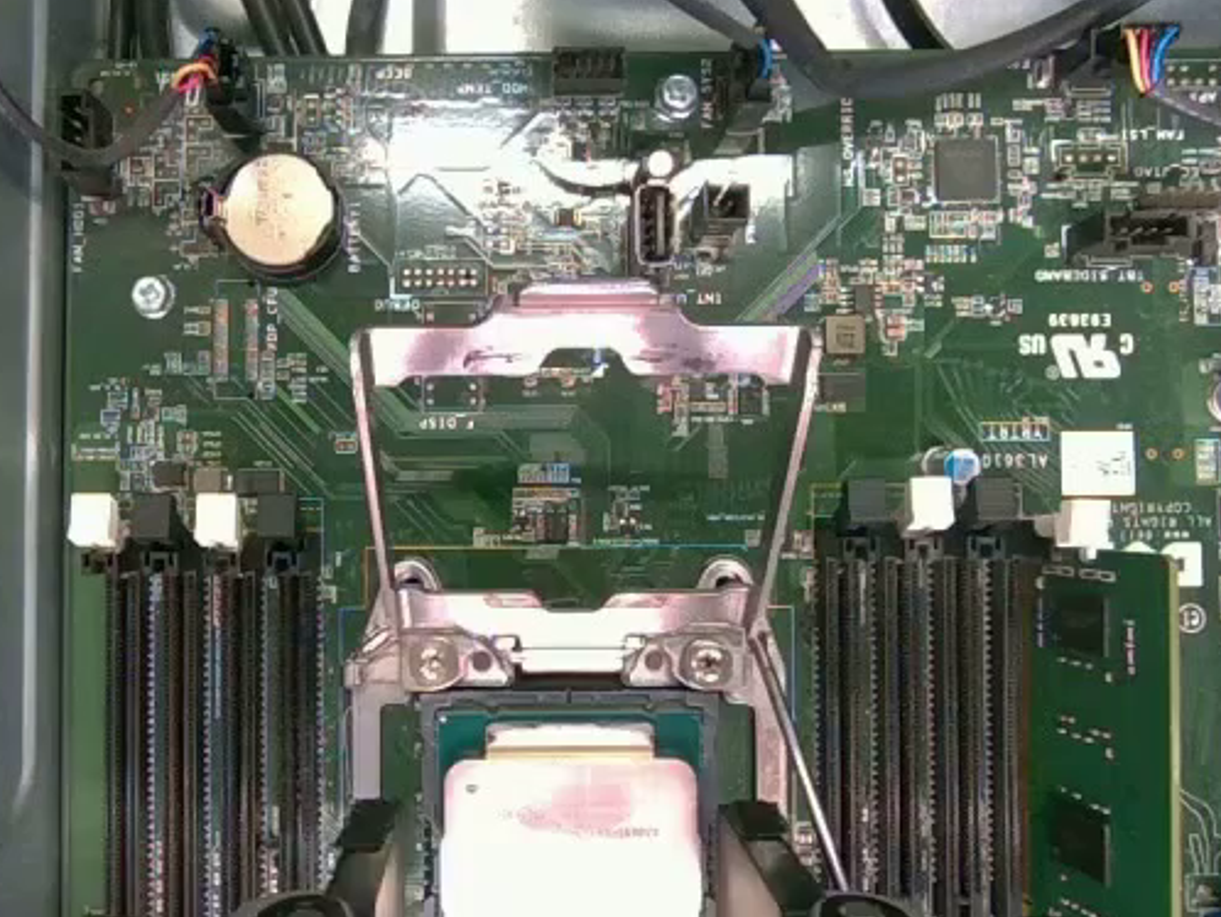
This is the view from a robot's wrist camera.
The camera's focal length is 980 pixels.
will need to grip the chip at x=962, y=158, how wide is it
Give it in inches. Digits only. 0.4
